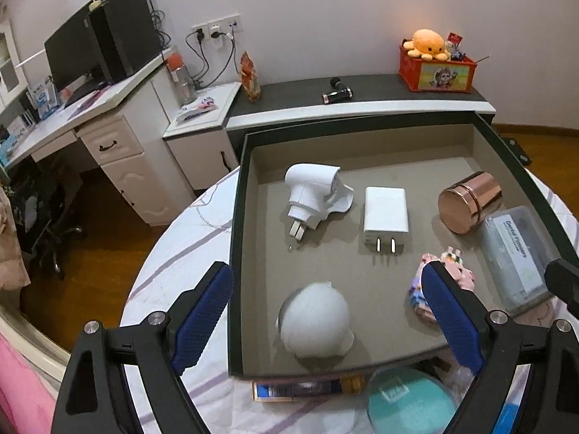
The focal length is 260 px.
Q1. Which edge of the photo, left or right, is the white charger near 385,210 farther from?
A1. Left

Q2. Between the rose-gold cylinder near 472,199 and the image centre, which has the smaller pixel x-coordinate, the object or the centre?
A2. The centre

Q3. Should I tell a person facing the camera to turn to their left from the rose-gold cylinder near 472,199 to find the white charger near 385,210?
A3. No

